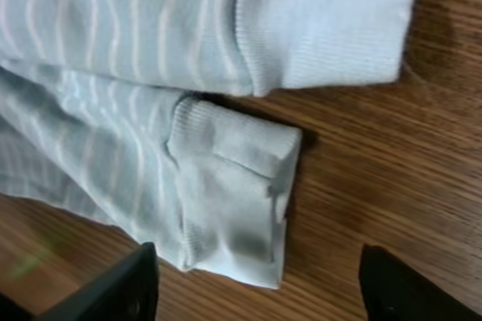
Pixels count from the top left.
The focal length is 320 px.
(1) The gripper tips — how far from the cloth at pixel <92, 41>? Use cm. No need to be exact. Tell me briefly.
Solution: 8 centimeters, roughly.
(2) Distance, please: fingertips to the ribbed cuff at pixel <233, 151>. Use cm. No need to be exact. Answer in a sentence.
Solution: Distance is 3 centimeters.
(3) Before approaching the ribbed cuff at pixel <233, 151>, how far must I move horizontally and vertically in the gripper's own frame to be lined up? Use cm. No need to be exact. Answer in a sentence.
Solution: It's 1 centimeter to the left and 3 centimeters up in the gripper's frame.
